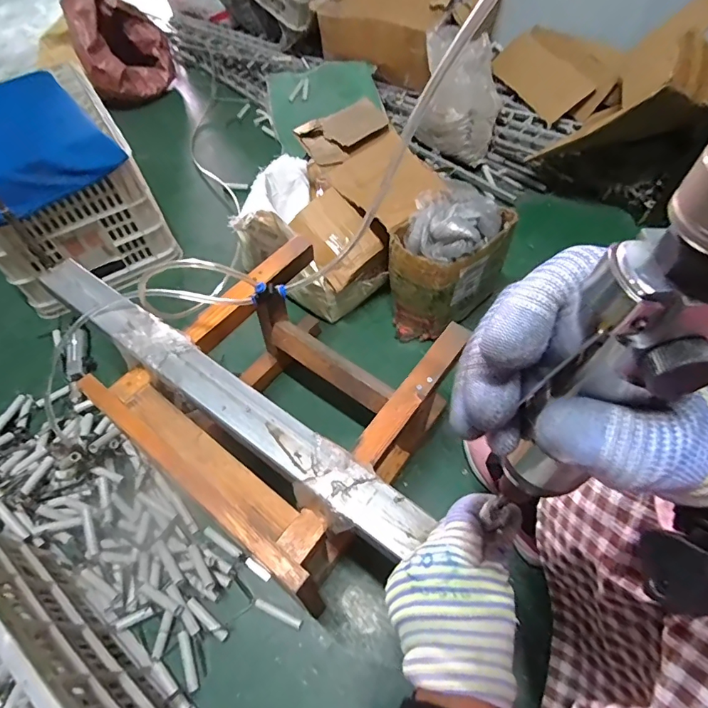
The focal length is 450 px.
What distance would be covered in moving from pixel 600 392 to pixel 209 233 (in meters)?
1.20

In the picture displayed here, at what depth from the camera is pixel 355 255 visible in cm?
90.5

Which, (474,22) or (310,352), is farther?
(310,352)

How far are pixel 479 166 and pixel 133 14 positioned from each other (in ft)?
4.21

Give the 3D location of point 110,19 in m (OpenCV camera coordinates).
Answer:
(-0.814, -1.116, 1.500)

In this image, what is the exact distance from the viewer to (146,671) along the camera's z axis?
645mm

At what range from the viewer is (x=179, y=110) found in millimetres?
1599

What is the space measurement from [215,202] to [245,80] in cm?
61.4

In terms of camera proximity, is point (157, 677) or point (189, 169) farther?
point (189, 169)

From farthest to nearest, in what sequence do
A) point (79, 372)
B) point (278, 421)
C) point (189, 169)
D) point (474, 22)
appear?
point (189, 169) > point (79, 372) > point (278, 421) > point (474, 22)

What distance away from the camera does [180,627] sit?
66.9cm

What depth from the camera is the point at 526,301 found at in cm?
14.6

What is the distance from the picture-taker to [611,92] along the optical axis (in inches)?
46.65

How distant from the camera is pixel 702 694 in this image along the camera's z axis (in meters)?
0.32

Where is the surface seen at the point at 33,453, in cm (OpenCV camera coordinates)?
(-56.2, 17.4, 78.8)

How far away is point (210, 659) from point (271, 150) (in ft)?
4.25

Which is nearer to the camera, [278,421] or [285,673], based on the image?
[278,421]

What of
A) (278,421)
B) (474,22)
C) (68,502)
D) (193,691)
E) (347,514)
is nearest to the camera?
(474,22)

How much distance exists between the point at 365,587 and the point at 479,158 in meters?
1.10

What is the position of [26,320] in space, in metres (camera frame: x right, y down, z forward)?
(-0.803, -0.083, 1.102)

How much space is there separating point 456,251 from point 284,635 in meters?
0.68

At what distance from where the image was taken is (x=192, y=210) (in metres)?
1.25

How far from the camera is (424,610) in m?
0.28
